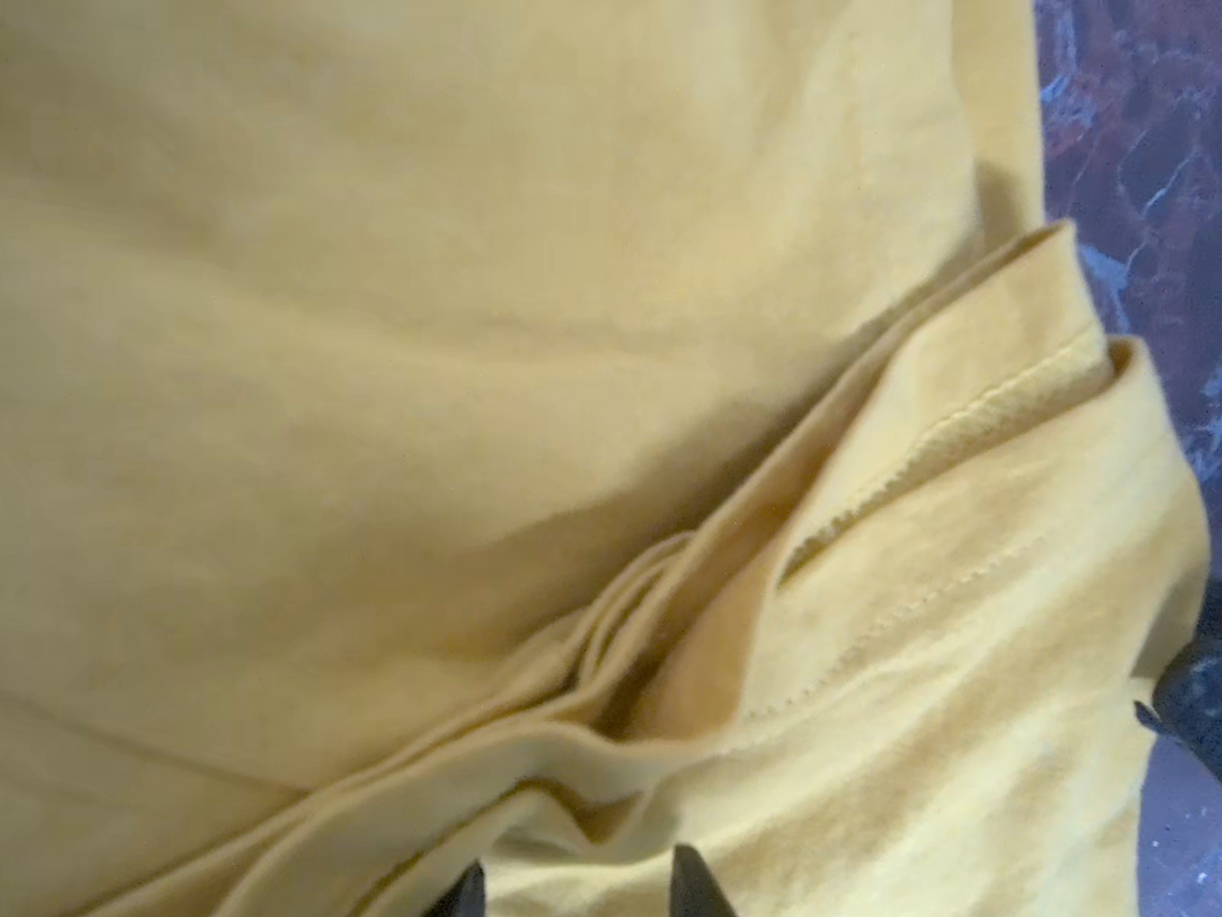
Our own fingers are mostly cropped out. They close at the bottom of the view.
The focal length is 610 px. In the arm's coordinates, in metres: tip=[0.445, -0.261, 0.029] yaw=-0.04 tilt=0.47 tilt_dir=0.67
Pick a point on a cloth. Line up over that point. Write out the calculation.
Cloth: at (411, 436)
Where the gripper would land: (561, 875)
Offset right in the image ~ -0.021 m
Offset up in the image ~ 0.064 m
Image right, in the arm's axes = (cos(yaw), sin(yaw)) = (cos(-0.04), sin(-0.04)) = (0.999, -0.040)
Image up, in the arm's axes = (-sin(yaw), cos(yaw)) = (0.040, 0.999)
Move = offset right * image right + offset up * image up = -0.021 * (0.999, -0.040) + 0.064 * (0.040, 0.999) = (-0.018, 0.065) m
New position = tip + move = (0.445, -0.261) + (-0.018, 0.065) = (0.427, -0.196) m
Length of the move = sqrt((-0.018)**2 + 0.065**2) = 0.067 m
Already lined up (within 0.02 m)? 0.067 >= 0.02, so no
